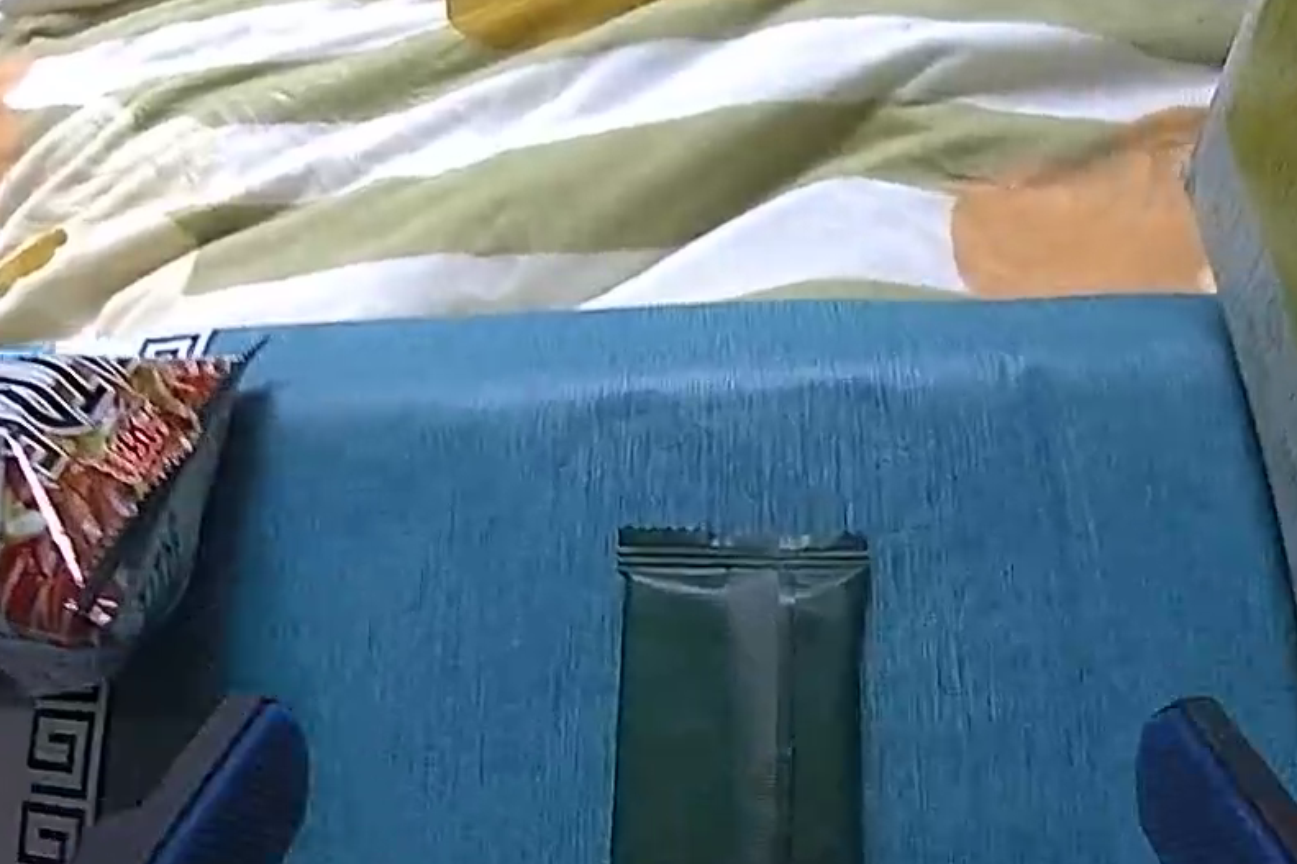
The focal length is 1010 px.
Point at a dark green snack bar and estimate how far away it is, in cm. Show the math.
Location: (733, 768)
Endpoints: (616, 763), (863, 768)
Span in the image = sqrt((863 - 616)^2 + (768 - 763)^2) = 247 px
Real span ≈ 4.9 cm
Depth = focal length * real span / span in the image = 1010 * 4.9 / 247 = 20.0 cm
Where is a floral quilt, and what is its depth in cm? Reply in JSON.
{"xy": [466, 7], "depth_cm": 57.6}
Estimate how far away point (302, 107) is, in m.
0.552
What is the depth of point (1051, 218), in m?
0.454
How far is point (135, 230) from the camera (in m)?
0.516
